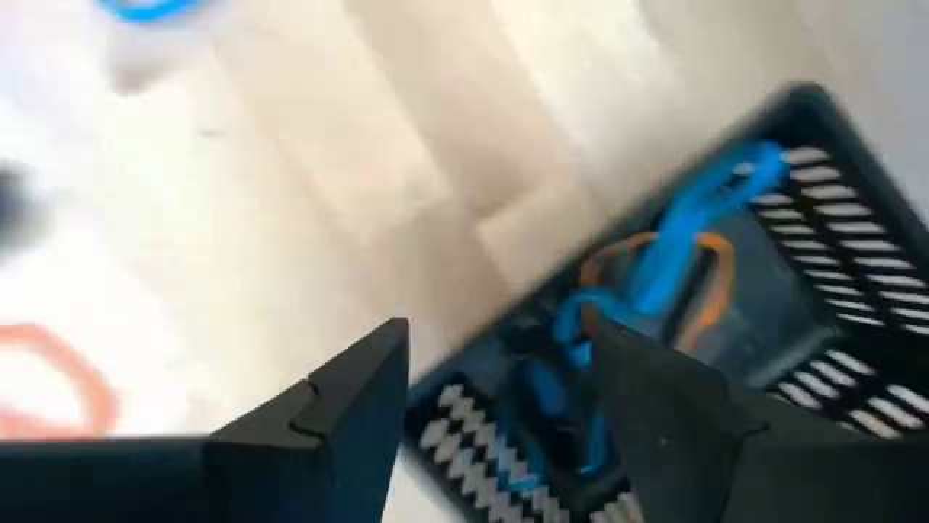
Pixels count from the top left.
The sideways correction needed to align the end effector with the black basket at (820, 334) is thirteen centimetres to the right.
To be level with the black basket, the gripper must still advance six centimetres.
